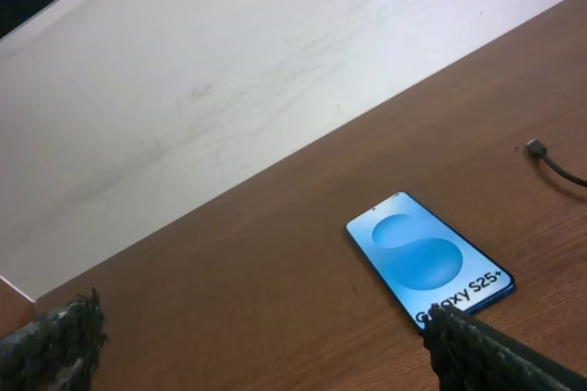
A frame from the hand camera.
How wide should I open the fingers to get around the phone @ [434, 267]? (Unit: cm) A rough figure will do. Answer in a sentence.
To grasp the phone @ [434, 267], the gripper must open about 7 centimeters.
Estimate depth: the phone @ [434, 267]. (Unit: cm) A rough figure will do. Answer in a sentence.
From the viewpoint of this photo, the phone @ [434, 267] is 28 centimeters away.
